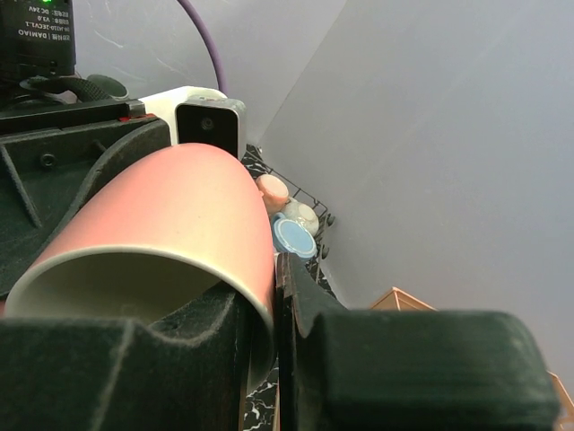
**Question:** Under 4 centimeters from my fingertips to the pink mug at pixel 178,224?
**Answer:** No.

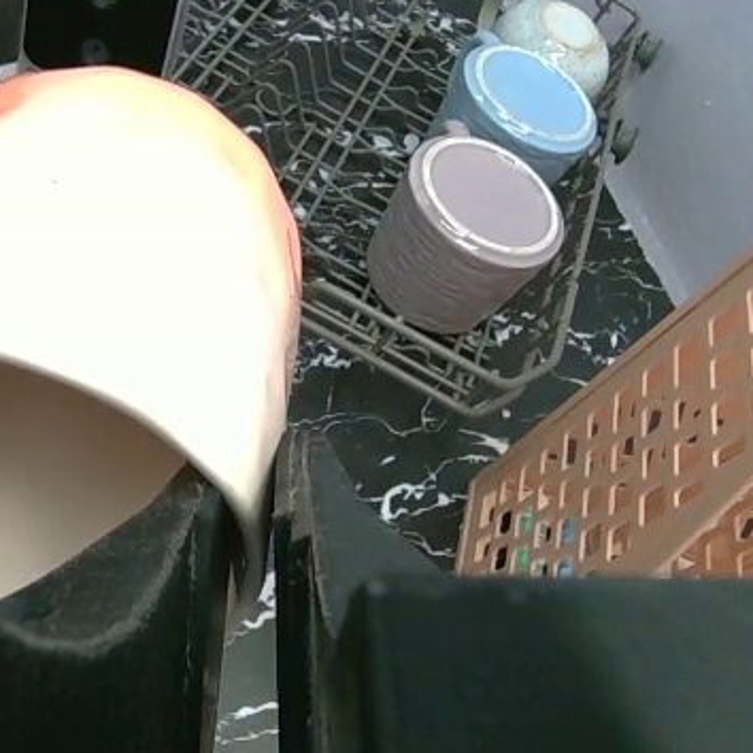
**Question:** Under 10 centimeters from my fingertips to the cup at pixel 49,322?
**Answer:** Yes.

